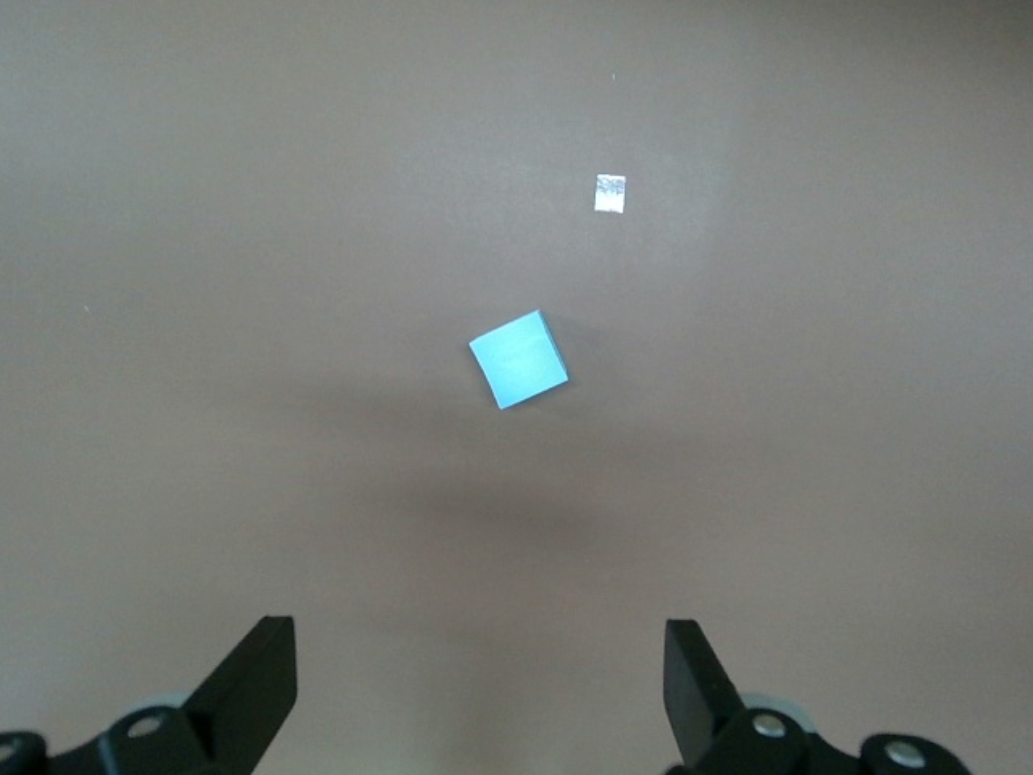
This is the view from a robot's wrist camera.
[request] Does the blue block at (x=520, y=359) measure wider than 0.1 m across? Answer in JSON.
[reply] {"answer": false}
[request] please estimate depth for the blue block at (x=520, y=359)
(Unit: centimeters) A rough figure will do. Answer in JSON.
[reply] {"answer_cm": 50}
